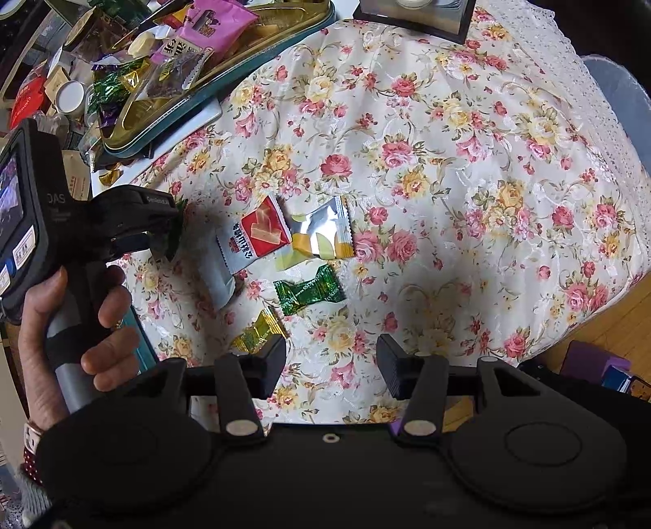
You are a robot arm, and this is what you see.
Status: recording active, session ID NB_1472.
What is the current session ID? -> The session ID is NB_1472.
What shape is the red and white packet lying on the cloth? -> Roughly rectangular
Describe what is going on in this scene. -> A hand holds a black device over a table covered with a floral cloth. A few wrapped snacks and sweets lie on the cloth, and a tray crowded with more packets and other items sits at the upper left. Black gripper parts fill the bottom of the view.
Report the depth value at the red packet at [256, 238]. -> about 26.5 cm
What distance is the green candy at [308, 290] from the camera at? -> about 25.4 cm
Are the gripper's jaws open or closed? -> Open
Give me the range from the camera to the gold candy at [258, 332]. -> about 27.4 cm
